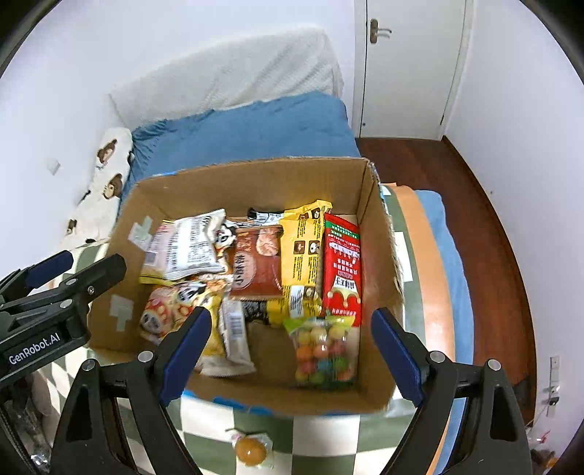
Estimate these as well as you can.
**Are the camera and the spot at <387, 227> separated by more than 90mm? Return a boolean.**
true

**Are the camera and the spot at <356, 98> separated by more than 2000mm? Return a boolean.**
false

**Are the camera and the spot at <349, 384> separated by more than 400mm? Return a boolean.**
false

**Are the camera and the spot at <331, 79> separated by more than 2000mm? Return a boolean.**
false

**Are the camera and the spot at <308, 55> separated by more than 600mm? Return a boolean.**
true

